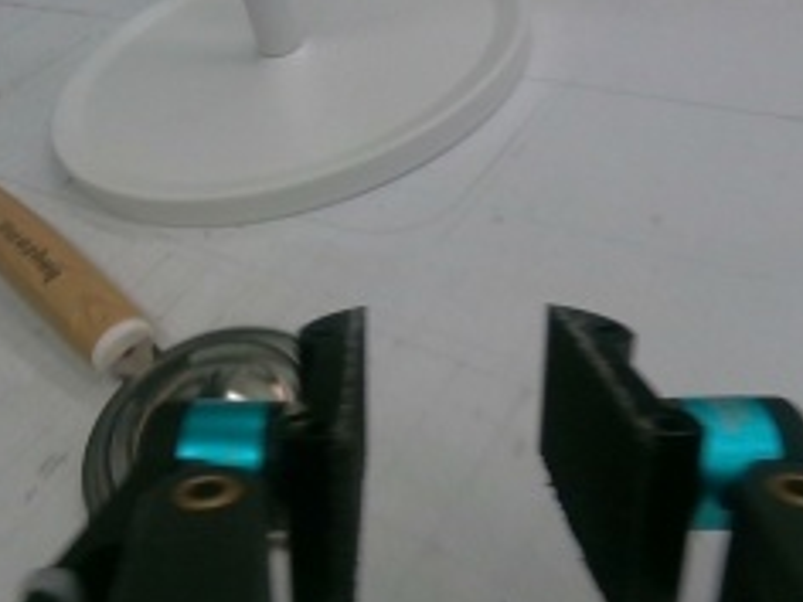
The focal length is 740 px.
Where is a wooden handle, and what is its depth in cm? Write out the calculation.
Location: (62, 283)
Opposite edges: (23, 295), (74, 245)
Apparent size = sqrt((74 - 23)**2 + (295 - 245)**2) = 71 px
Physical size ~ 2.2 cm
Distance from the camera = focal length * physical size / apparent size = 740 * 2.2 / 71 = 22.9 cm
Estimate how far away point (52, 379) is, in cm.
22.8
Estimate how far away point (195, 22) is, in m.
0.36
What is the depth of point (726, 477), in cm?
7.4
